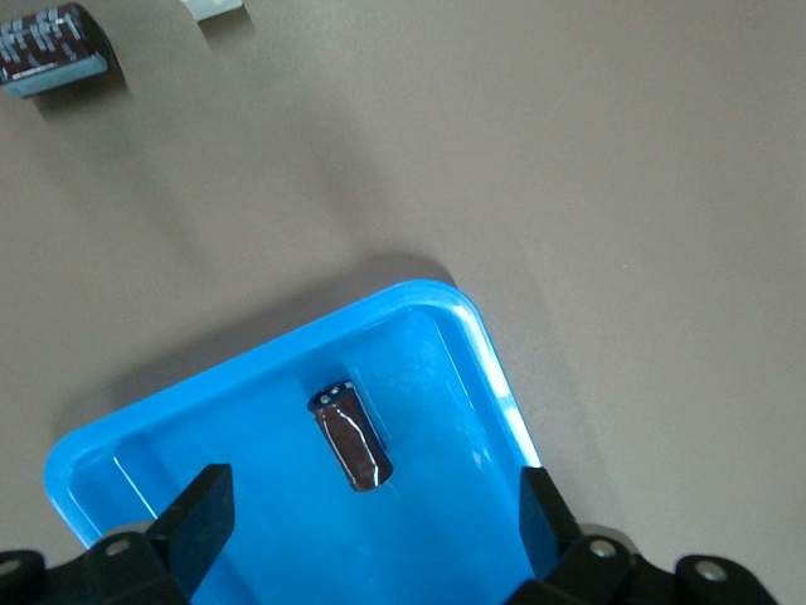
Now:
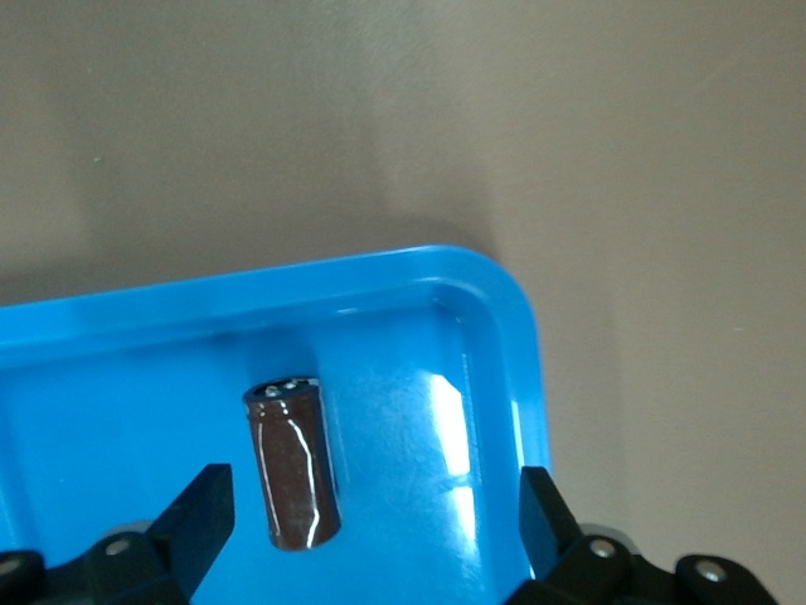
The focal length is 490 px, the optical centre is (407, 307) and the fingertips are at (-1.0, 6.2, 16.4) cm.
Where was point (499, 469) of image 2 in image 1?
[484, 404]
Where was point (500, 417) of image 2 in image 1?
[475, 373]
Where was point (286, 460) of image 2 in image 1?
[347, 439]
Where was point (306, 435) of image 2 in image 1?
[355, 420]
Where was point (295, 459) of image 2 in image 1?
[352, 437]
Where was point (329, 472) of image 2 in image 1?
[375, 437]
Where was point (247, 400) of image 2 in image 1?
[311, 408]
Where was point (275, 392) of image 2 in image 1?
[327, 399]
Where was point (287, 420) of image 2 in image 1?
[340, 414]
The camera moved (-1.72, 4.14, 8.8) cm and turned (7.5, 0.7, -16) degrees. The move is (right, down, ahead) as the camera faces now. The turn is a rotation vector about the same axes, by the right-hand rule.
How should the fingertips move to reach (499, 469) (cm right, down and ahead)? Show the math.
Same point in image 1: (484, 404)
Lens distortion: small
Corrected for the turn = (484, 404) rotated by (-7.5, -0.7, 16) degrees = (441, 489)
Shift in x = 441 - 499 = -58 px
Pixels from centre = 441 - 407 = 34 px
Depth = (focal length * move right - pixels from centre * move ahead) / shift = (490 * (-1.72) - 34 * 8.8) / (-58) = (-842.8 - 299.2) / (-58) = -1142 / (-58) = 19.7 cm
Right of the camera = (x - centre x) * depth / focal length = (499 - 407) * 19.7 / 490 = 3.7 cm
Down from the camera = (y - centre y) * depth / focal length = (469 - 307) * 19.7 / 490 = 6.5 cm
From the fingertips = (right, down, depth) - fingertips = (3.7, 6.5, 19.7) - (-1.0, 6.2, 16.4) = (4.7, 0.3, 3.3) cm
Between the fingers? no
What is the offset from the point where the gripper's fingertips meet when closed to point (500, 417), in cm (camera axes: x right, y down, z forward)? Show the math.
Same point in image 1: (475, 373)
Lens distortion: small
Corrected for the turn = (475, 373) rotated by (-7.5, -0.7, 16) degrees = (440, 455)
Shift in x = 440 - 500 = -60 px
Pixels from centre = 440 - 407 = 33 px
Depth = (focal length * move right - pixels from centre * move ahead) / shift = (490 * (-1.72) - 33 * 8.8) / (-60) = (-842.8 - 290.4) / (-60) = -1133.2 / (-60) = 18.9 cm
Right of the camera = (x - centre x) * depth / focal length = (500 - 407) * 18.9 / 490 = 3.6 cm
Down from the camera = (y - centre y) * depth / focal length = (417 - 307) * 18.9 / 490 = 4.2 cm
From the fingertips = (right, down, depth) - fingertips = (3.6, 4.2, 18.9) - (-1.0, 6.2, 16.4) = (4.6, -2.0, 2.5) cm
Between the fingers? no
